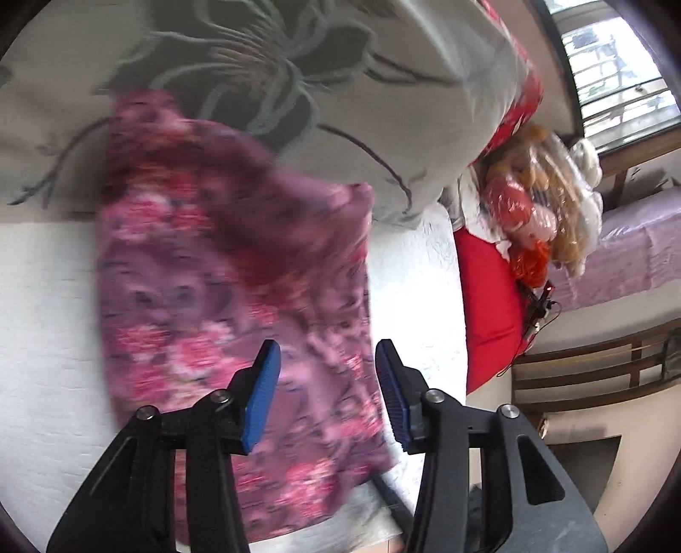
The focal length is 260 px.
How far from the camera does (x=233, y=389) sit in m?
0.08

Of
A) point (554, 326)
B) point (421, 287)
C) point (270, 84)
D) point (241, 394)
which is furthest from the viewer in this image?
point (554, 326)

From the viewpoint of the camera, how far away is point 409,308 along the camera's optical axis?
33.8cm

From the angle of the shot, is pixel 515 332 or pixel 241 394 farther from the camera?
pixel 515 332

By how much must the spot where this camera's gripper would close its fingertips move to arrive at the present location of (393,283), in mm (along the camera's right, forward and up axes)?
(79, 199, 27)

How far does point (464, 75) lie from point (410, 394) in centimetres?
23.2

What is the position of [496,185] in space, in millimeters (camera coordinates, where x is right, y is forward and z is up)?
(425, 545, 237)

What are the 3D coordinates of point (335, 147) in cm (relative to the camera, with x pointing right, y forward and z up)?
(0.3, 19.5, 10.6)

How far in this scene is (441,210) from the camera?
1.527 feet

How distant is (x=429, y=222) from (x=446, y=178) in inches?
6.74

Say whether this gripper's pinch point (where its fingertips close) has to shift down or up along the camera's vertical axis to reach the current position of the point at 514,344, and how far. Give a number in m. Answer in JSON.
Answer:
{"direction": "down", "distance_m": 0.170}

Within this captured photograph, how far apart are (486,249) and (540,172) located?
0.951 ft

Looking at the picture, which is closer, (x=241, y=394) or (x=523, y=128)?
(x=241, y=394)

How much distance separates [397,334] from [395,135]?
228mm

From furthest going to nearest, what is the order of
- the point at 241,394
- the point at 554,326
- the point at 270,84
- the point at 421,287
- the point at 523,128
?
the point at 554,326 → the point at 523,128 → the point at 421,287 → the point at 270,84 → the point at 241,394

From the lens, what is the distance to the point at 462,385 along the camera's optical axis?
389 mm

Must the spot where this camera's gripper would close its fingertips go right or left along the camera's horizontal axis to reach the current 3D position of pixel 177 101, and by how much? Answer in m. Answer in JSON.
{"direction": "left", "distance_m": 0.099}

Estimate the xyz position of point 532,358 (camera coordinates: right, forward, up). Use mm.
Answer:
(1583, 1535, -639)

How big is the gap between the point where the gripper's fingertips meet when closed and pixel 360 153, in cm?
16.2

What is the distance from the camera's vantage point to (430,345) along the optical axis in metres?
0.35

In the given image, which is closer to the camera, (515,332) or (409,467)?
(409,467)

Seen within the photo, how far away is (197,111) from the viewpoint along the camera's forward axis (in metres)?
0.13

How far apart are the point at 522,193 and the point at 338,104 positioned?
0.62 meters

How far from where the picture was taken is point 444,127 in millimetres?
189

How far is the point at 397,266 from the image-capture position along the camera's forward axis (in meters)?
0.34

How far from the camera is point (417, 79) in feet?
0.49

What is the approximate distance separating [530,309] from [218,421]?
0.96 meters
